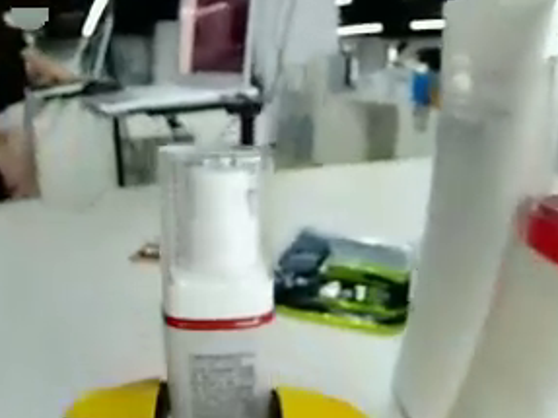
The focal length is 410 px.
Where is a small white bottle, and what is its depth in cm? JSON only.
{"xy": [218, 275], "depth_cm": 8.9}
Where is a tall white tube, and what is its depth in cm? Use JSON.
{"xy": [502, 32], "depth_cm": 9.0}
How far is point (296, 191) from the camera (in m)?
0.570
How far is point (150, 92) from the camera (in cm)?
74.4
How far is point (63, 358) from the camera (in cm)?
22.1
